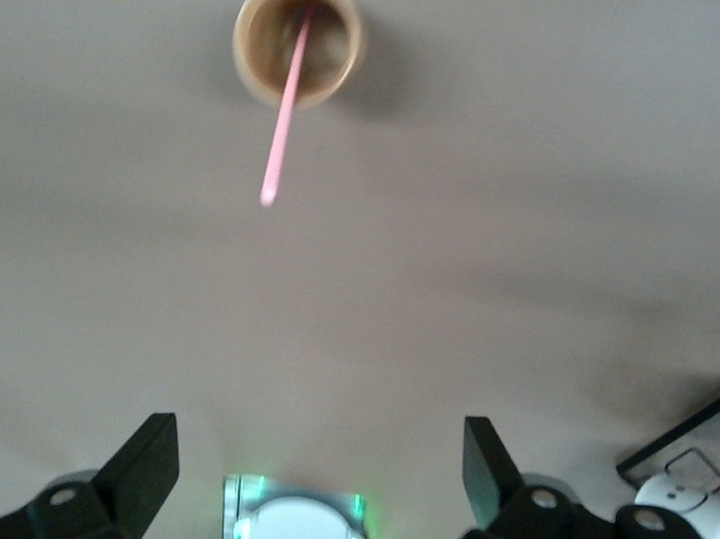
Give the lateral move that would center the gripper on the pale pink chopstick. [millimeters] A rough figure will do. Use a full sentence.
With respect to the gripper tips, the lateral displacement of the pale pink chopstick is 34 millimetres left.
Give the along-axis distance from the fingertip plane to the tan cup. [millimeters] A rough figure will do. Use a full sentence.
The tan cup lies ahead of the gripper tips, along the gripper axis, by 228 millimetres.
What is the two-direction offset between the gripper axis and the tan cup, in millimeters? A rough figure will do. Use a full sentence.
For the TCP to aim directly at the tan cup, the required in-plane correction is 54 millimetres left and 208 millimetres up.
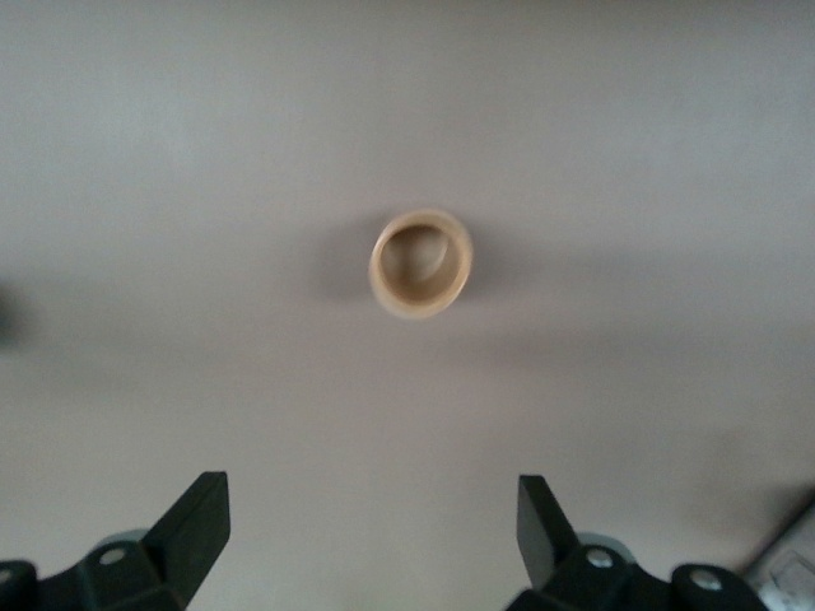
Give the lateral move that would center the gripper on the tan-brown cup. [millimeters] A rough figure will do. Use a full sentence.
With respect to the gripper tips, the lateral displacement of the tan-brown cup is 25 millimetres right.
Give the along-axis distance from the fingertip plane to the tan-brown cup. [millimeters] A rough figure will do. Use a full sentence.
The tan-brown cup lies ahead of the gripper tips, along the gripper axis, by 366 millimetres.
